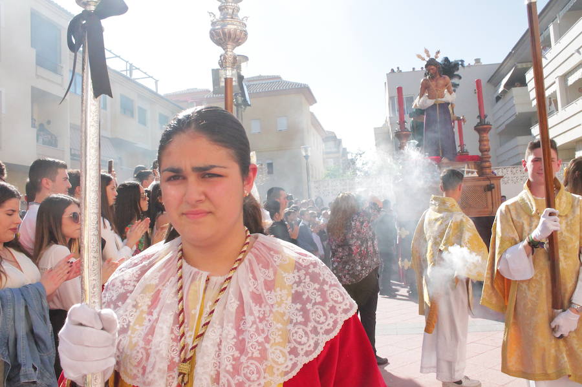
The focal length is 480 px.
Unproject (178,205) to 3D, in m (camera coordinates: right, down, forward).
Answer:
(-0.38, 0.04, 1.64)

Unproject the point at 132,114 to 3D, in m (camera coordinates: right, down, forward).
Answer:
(-9.27, -4.66, 28.33)

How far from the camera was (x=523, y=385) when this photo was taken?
4.45 metres

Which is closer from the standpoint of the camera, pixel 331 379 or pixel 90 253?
pixel 90 253

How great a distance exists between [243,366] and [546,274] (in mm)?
2835

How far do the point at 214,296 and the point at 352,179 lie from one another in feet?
65.8

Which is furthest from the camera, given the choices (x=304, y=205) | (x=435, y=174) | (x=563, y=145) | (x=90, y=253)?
(x=563, y=145)

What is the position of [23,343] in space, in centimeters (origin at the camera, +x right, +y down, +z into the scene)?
(-157, 88, 284)

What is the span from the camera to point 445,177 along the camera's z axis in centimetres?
495

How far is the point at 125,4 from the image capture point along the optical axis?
1.39 metres

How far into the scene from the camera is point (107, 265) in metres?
3.34

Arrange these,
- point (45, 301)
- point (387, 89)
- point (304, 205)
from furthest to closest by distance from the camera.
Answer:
point (387, 89), point (304, 205), point (45, 301)

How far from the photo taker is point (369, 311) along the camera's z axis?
216 inches

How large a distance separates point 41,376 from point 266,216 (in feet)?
7.01

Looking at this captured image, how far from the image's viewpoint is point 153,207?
4.91 m

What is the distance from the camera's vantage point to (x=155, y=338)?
161 centimetres

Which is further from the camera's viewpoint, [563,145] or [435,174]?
[563,145]

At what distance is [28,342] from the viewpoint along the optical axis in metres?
2.90

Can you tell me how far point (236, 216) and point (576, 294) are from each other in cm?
274

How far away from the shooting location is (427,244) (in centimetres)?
501

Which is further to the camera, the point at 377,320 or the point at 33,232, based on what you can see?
the point at 377,320

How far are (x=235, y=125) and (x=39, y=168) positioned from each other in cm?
340

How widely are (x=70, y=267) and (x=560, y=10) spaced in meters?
24.0
